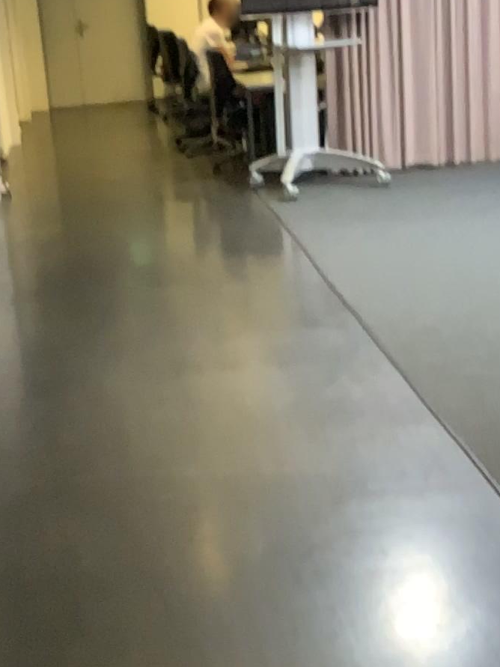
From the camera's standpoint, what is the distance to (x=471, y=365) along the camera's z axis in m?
4.80

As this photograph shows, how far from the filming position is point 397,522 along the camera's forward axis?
11.5ft

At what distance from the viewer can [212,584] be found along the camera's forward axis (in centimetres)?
322

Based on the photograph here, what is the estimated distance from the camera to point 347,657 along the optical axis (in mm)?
2847

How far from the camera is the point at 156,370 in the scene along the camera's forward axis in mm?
4979

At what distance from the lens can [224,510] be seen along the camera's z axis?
3.66 m

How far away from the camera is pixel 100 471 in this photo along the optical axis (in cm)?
400
